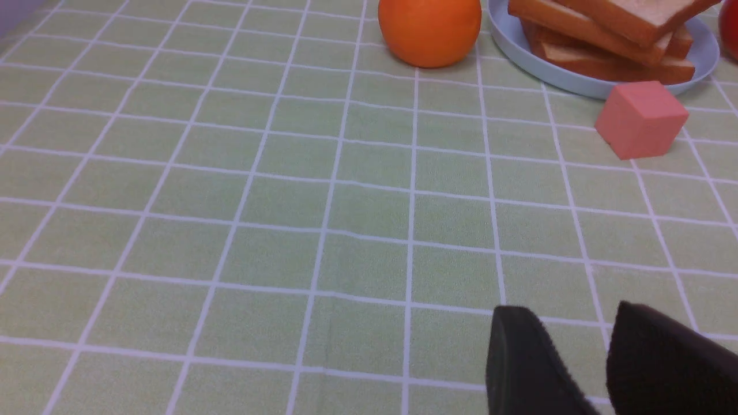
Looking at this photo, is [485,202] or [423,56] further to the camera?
[423,56]

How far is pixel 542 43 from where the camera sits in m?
0.395

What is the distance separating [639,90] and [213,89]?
282 mm

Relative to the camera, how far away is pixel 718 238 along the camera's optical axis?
0.997 ft

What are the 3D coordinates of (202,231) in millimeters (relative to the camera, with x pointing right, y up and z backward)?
(-90, -10, -276)

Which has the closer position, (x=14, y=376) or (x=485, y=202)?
(x=14, y=376)

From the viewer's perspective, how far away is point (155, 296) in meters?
0.248

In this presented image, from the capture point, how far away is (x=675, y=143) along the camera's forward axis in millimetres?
361

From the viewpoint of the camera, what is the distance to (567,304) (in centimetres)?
26.5

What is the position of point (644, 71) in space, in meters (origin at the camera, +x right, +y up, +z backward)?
(0.205, 0.107, -0.395)

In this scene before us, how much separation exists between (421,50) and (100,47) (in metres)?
0.233

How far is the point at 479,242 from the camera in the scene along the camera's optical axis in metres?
0.287

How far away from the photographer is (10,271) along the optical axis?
0.823 ft

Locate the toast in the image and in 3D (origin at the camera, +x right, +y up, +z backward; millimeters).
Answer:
(605, 34), at (163, 125, -365)

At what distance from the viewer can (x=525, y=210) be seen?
306 mm

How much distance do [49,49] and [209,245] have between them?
224 millimetres

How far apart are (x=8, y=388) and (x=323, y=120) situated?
0.729 feet

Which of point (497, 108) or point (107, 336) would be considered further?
point (497, 108)
